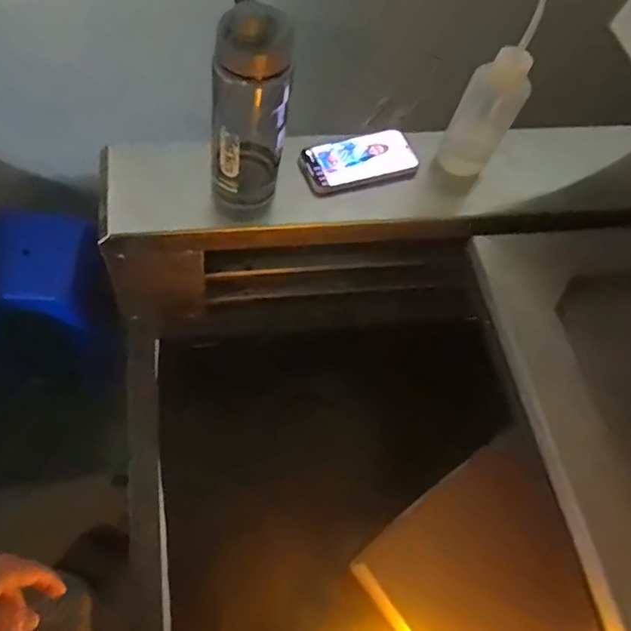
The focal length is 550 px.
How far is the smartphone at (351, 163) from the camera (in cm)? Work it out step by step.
Edges: (302, 173), (413, 150)
Real span across the view ≈ 16.2 cm
Span in pixels = √((413 − 302)² + (173 − 150)²) = 113 px
Distance = focal length × real span ÷ span in pixels = 550 × 16.2 ÷ 113 = 78.8 cm
